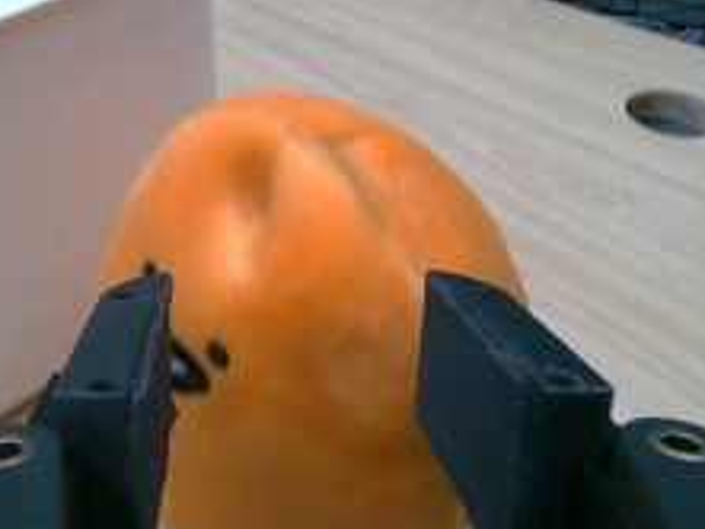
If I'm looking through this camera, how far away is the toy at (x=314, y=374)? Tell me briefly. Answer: Roughly 12.7 cm from the viewpoint.
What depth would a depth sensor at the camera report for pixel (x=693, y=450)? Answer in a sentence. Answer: Its depth is about 7.3 cm.
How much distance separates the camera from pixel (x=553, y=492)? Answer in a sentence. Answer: I'd say 7.7 cm.
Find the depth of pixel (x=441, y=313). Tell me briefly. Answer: Approximately 9.6 cm.
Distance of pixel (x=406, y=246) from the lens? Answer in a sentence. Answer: The camera is 13.0 cm from pixel (x=406, y=246).
